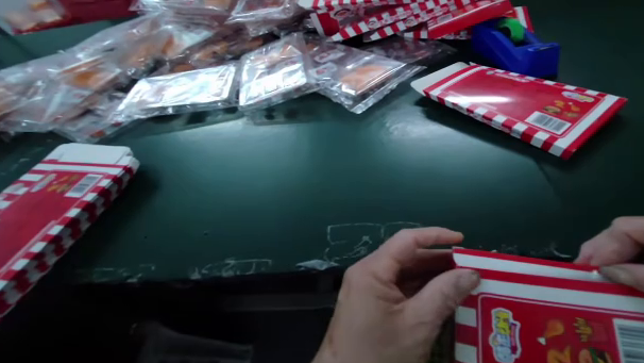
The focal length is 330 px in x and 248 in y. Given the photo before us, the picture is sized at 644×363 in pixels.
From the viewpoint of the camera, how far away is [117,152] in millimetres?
503

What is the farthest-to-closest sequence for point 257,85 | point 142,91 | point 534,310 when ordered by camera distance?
point 142,91
point 257,85
point 534,310

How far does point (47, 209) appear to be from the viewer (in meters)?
0.458

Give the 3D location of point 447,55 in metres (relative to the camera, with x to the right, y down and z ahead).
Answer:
(0.209, -0.277, 0.497)

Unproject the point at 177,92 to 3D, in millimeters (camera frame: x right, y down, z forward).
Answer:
(-253, -208, 582)

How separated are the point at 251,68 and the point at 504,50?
41.8 cm

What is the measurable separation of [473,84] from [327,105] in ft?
0.755

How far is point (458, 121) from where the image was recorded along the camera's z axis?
432mm

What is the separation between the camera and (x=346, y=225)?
0.374 m

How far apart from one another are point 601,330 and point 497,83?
35.3 cm

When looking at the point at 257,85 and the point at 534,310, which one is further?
the point at 257,85

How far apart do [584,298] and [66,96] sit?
2.719 ft

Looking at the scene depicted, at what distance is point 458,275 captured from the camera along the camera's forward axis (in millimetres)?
222

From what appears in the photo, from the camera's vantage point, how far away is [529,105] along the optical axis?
0.370 metres

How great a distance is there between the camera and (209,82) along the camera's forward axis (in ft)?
1.919

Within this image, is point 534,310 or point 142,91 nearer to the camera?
point 534,310

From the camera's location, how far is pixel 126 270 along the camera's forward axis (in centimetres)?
42.0

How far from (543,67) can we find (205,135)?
0.521 meters

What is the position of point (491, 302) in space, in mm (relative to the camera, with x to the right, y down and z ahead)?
(104, 94, 224)

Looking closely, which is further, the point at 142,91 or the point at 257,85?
the point at 142,91

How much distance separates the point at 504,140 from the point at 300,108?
12.63 inches

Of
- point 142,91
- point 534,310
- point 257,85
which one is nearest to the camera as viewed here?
point 534,310

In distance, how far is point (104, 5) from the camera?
1778 mm
